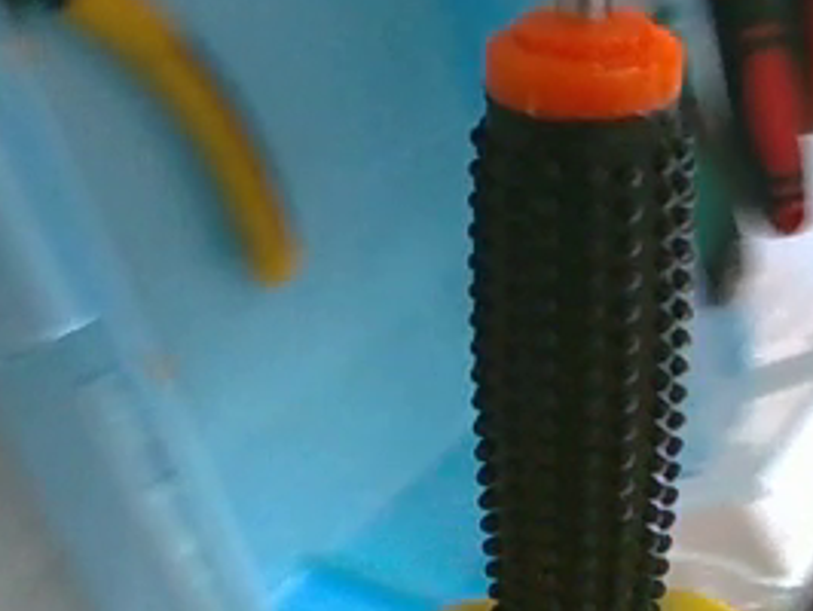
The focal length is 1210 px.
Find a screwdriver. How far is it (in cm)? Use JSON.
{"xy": [582, 172], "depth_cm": 6.8}
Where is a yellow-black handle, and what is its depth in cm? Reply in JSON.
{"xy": [108, 4], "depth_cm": 22.4}
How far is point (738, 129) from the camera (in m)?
0.270
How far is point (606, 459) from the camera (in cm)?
7.5
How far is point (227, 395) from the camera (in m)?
0.261
